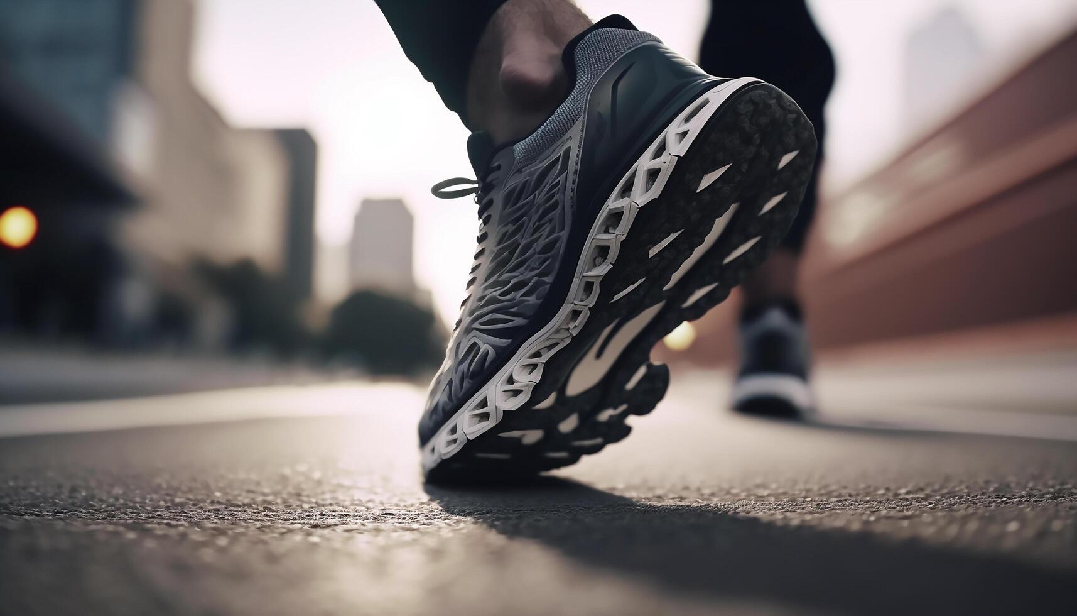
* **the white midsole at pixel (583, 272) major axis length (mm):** 262
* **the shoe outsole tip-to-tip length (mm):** 267
